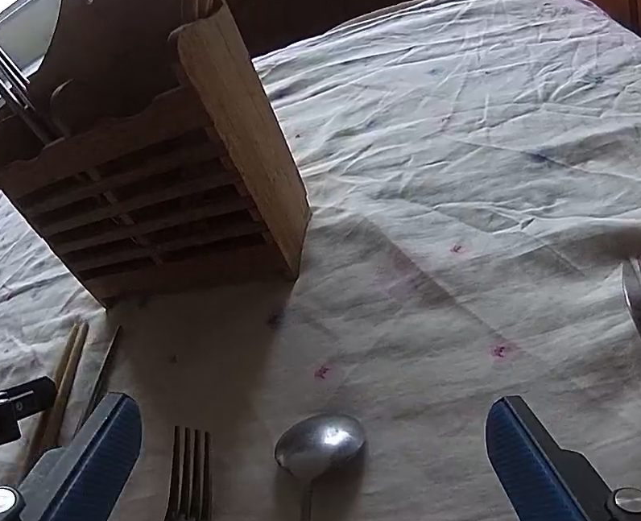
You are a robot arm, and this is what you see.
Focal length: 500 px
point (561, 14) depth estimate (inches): 15.1
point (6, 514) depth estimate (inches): 2.5
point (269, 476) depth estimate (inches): 7.1
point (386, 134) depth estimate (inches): 12.8
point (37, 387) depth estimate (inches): 9.2
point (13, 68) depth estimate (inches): 9.9
